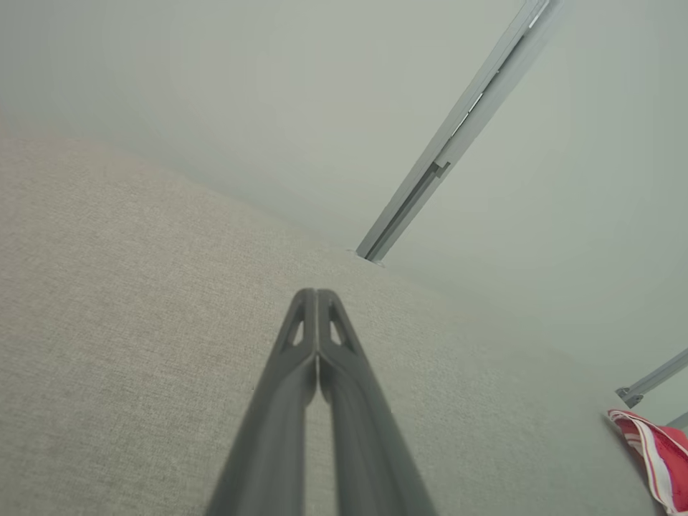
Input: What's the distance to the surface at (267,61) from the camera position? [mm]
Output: Estimated at 597 mm.
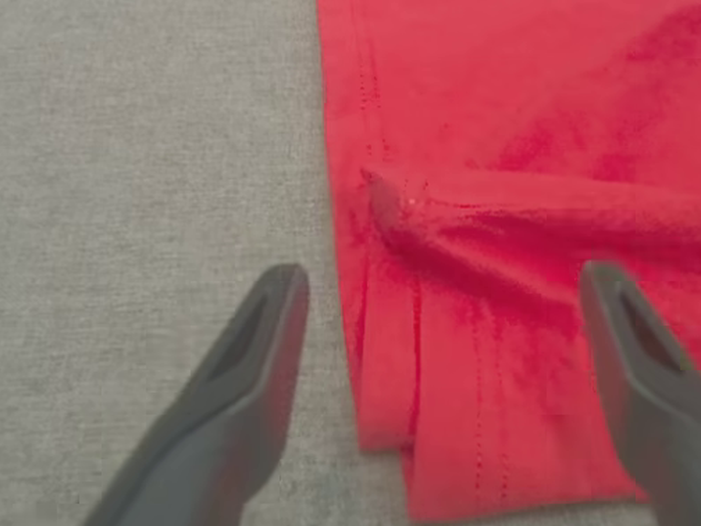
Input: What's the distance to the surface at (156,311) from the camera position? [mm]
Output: Estimated at 178 mm.
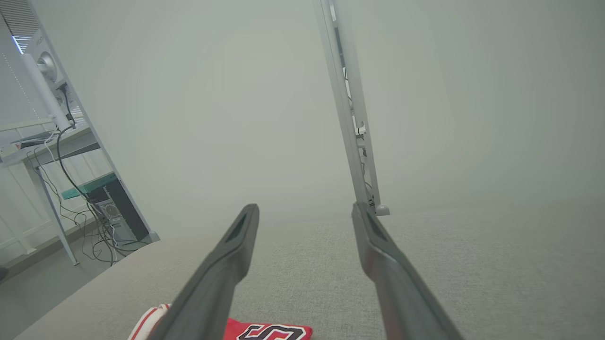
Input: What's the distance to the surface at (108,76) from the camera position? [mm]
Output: Estimated at 786 mm.
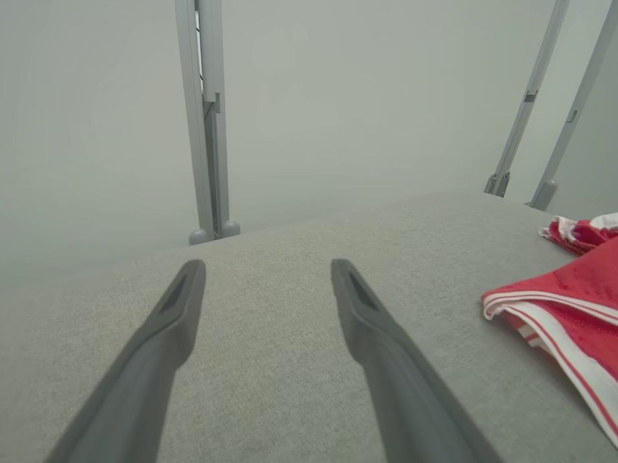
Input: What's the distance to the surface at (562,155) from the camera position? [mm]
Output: Estimated at 1116 mm.
